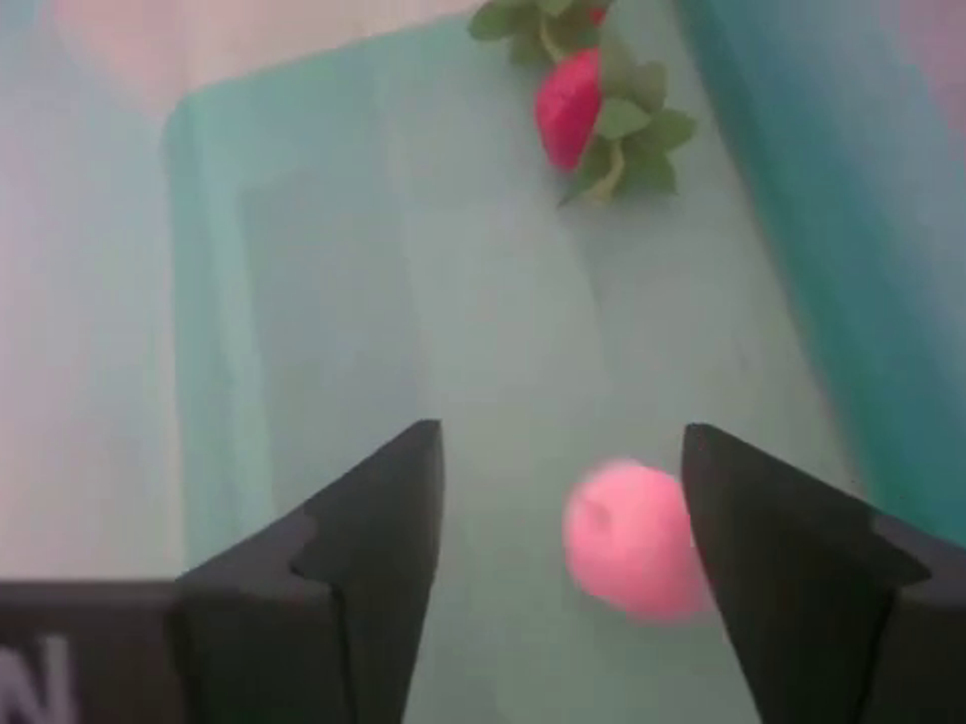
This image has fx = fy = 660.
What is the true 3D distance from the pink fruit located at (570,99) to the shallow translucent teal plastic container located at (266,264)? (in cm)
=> 9.8
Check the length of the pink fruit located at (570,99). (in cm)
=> 2.8
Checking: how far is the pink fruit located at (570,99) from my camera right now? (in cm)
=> 16.7
